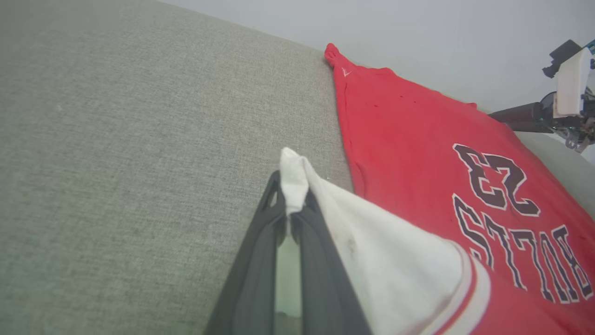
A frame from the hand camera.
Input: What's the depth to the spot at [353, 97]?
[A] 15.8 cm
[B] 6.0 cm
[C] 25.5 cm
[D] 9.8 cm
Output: C
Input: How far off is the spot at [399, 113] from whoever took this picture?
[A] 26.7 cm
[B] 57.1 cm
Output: A
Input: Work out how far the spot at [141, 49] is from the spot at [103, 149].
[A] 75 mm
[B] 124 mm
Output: B
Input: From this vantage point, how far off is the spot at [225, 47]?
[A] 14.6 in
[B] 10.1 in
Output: B
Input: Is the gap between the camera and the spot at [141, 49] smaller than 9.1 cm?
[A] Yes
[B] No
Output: B
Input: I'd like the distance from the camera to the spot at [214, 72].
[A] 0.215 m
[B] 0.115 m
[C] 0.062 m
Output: A
